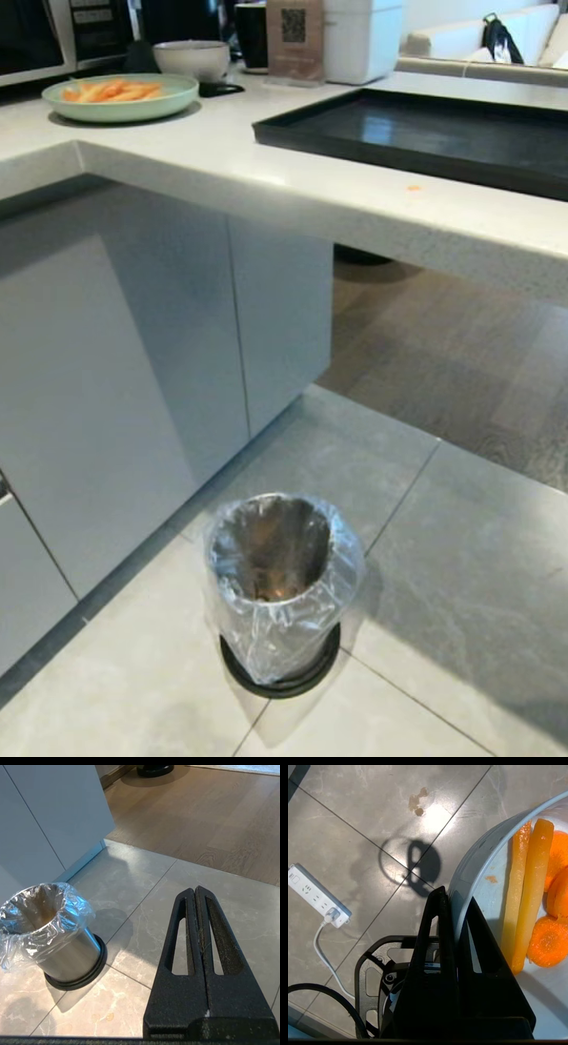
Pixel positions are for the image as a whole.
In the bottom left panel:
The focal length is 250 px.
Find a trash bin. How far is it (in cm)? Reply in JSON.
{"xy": [49, 936], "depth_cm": 62.3}
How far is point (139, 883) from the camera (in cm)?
109.7
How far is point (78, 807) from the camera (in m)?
1.016
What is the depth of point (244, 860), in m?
1.110
